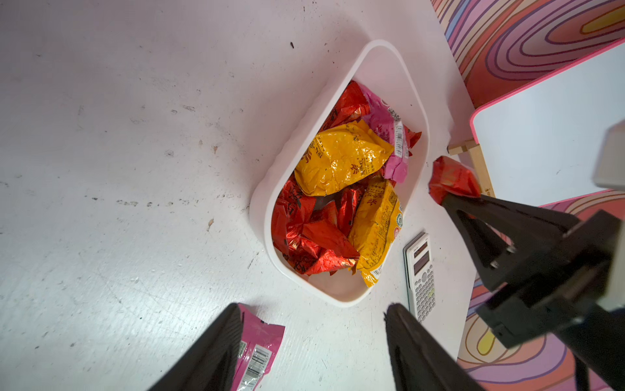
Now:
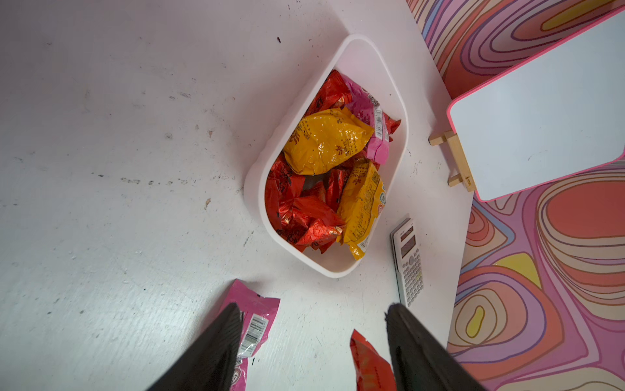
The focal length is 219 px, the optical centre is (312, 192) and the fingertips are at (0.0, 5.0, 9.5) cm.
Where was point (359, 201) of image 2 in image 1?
[374, 225]
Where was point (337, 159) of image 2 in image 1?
[352, 178]
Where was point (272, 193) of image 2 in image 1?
[279, 217]
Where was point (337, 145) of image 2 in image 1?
[352, 163]
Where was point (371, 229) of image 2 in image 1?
[386, 255]
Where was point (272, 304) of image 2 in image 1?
[276, 333]
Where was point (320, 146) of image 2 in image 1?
[333, 164]
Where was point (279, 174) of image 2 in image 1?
[288, 195]
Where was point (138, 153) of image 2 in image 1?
[136, 173]
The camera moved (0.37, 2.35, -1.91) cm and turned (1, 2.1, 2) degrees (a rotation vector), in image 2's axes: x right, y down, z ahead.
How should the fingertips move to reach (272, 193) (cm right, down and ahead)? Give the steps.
Same point in image 1: (279, 217)
Lens distortion: small
With the camera's turn undone = (279, 217) rotated by (-1, -2.1, -2) degrees = (272, 222)
Shift in y = 222 − 193 = 29 px
Pixels from centre = 222 − 192 = 30 px
Depth = (focal length × move down − pixels from centre × move ahead) / shift = (219 × 2.35 − 30 × (-1.91)) / 29 = (514.65 − (-57.3)) / 29 = 571.95 / 29 = 19.7 cm
Right of the camera = (x − centre x) × depth / focal length = (272 − 312) × 19.7 / 219 = -3.6 cm
Down from the camera = (y − centre y) × depth / focal length = (193 − 192) × 19.7 / 219 = 0.1 cm
From the fingertips = (right, down, depth) − fingertips = (-3.6, 0.1, 19.7) − (0.0, 5.0, 9.5) = (-3.6, -4.9, 10.2) cm
If I closed now, would that point be between the fingertips? no
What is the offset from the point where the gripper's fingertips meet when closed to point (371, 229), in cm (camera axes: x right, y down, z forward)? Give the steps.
Same point in image 1: (386, 255)
Lens distortion: small, but non-square pixels can throw off triangulation
Depth by eye ≈ 26.6 cm
Right of the camera ≈ 7.2 cm
Down from the camera ≈ 4.2 cm
From the fingertips = (right, down, depth) − fingertips = (7.2, 4.2, 26.6) − (0.0, 5.0, 9.5) = (7.2, -0.8, 17.1) cm
If I closed now, would that point be between the fingertips? no
